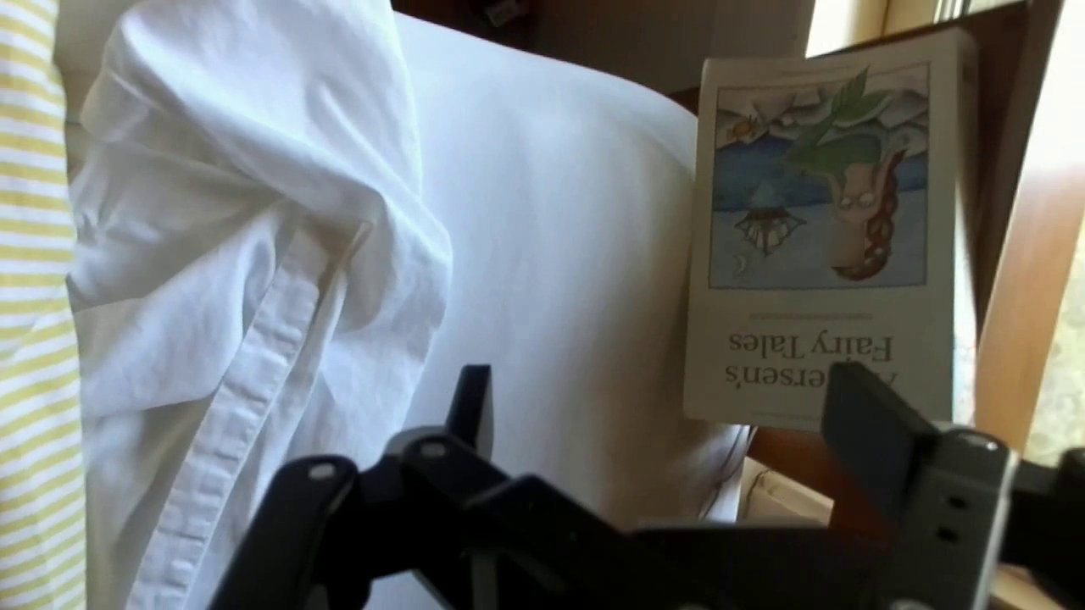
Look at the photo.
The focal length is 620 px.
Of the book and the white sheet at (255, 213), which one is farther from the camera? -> book
